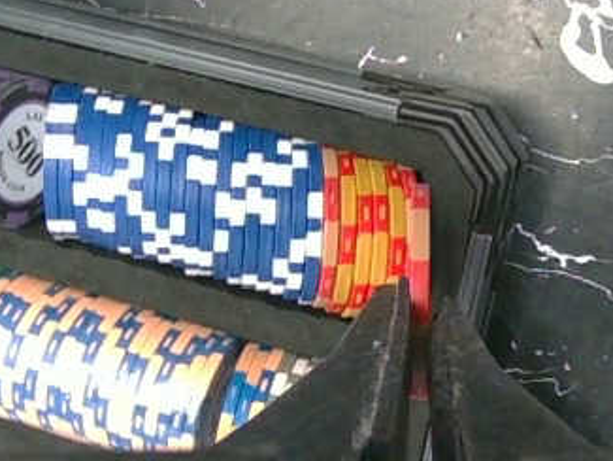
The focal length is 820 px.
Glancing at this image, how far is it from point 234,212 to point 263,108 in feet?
0.088

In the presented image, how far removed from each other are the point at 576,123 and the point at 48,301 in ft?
0.482

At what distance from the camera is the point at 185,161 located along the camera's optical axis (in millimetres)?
192

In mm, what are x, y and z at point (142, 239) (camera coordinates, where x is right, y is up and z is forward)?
(-38, -2, 201)

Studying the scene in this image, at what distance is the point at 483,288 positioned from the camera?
186 millimetres

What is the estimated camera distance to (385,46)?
0.233 meters

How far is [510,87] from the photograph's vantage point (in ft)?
0.727

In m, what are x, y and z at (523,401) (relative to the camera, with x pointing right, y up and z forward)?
(0.025, -0.019, 0.091)

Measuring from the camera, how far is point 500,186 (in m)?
0.177

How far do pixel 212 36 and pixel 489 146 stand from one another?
0.325 ft

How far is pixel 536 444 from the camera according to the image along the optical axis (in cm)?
7.8

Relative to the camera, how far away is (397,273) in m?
0.178

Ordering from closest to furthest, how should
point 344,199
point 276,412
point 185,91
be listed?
1. point 276,412
2. point 344,199
3. point 185,91

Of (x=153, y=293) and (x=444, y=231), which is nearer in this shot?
(x=444, y=231)

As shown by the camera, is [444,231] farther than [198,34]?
No

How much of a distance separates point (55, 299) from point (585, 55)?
15.3 centimetres

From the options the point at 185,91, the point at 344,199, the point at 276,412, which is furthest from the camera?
the point at 185,91

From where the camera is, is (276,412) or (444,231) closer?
(276,412)

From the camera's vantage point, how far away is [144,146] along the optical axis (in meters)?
0.195

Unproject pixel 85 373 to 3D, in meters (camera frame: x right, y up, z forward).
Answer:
(-0.052, -0.034, 0.209)

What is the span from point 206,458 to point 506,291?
209 mm

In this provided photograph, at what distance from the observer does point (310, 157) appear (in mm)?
188
